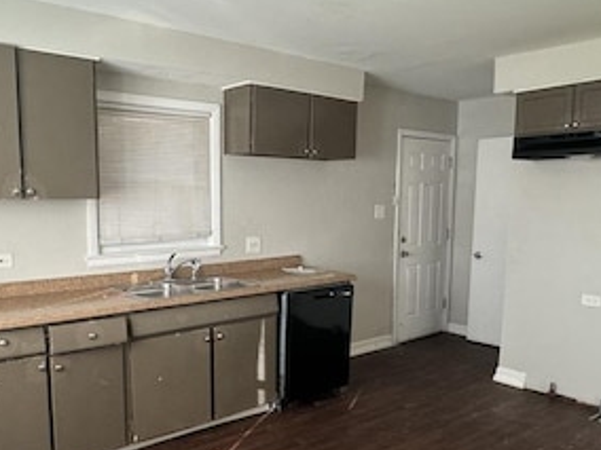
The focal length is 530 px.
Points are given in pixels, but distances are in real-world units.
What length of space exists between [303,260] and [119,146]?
182cm

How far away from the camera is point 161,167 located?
3.64 meters

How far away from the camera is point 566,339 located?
4.07 meters

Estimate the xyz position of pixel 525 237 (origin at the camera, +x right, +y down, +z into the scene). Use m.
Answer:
(1.71, 0.13, 4.30)

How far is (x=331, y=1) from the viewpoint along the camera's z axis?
289 cm

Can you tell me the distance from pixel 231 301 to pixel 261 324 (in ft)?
1.00

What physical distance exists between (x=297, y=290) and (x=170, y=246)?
3.09ft

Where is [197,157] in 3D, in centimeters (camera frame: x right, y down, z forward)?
(-77, -46, 384)

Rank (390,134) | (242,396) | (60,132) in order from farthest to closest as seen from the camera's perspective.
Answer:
(390,134)
(242,396)
(60,132)

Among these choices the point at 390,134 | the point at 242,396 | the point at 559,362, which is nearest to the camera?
the point at 242,396

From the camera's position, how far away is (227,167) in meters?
3.98

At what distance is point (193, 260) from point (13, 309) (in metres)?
1.34

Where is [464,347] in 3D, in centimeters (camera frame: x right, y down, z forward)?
(156, 124, 527)

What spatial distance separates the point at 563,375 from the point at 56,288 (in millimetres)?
3656

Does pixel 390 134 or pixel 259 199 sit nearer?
pixel 259 199

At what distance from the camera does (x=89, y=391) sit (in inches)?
106

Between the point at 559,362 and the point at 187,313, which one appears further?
the point at 559,362

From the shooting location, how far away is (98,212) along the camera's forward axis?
10.8 ft

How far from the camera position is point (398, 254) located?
17.3ft

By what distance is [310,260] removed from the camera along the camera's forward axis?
4575 mm

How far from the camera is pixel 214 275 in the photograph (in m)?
3.85

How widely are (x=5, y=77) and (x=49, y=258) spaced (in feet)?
3.40

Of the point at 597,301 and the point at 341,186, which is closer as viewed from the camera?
the point at 597,301
